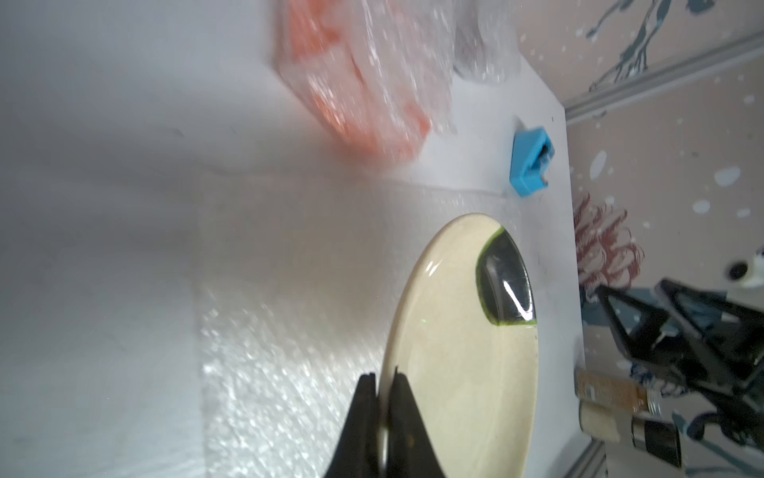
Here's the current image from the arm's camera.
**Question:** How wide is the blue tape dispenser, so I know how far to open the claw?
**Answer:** 5.8 cm

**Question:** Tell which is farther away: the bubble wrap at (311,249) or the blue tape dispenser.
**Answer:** the blue tape dispenser

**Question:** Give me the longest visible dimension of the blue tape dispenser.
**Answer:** 10.6 cm

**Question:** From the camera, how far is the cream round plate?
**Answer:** 14.7 cm

